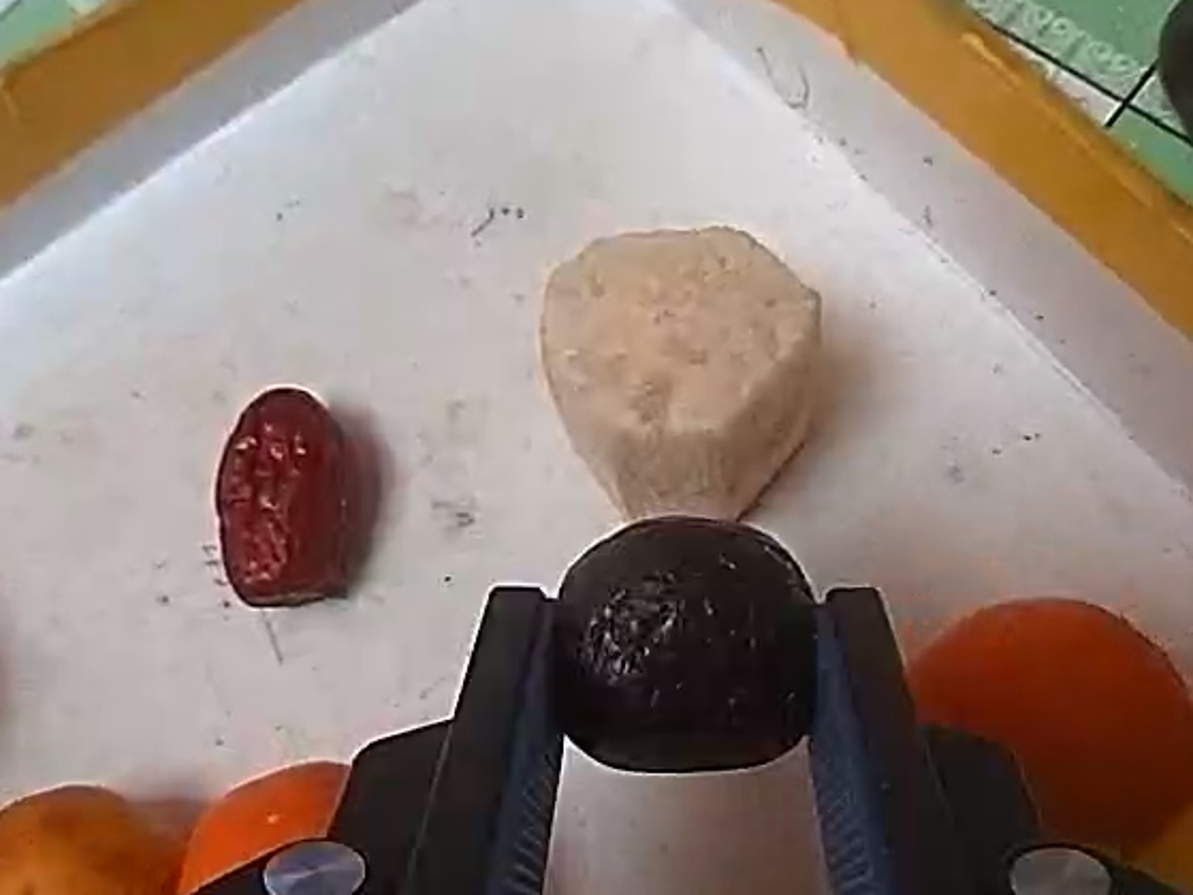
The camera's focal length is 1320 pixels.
Input: Taking x to grow rightward, would the offset dx = x_centre - x_object for the orange located at [1074, 712] be positive or negative?
Output: Negative.
Input: If a scanner read this picture from top to bottom, which of the orange located at [1074, 712] or the red date located at [295, 498] would get scanned first?
Output: The red date.
Input: If the dark wrinkled fruit located at [690, 648] were pushed toward the right edge of the photo, would it get horizontally farther from the red date located at [295, 498]?
Output: Yes.
Input: Would the red date located at [295, 498] sit on the left once the photo is rotated through 180 degrees?
Output: No.
Input: Sweeping your eyes across from the left edge, would the orange located at [1074, 712] be seen before or after the midpoint?
Output: After.
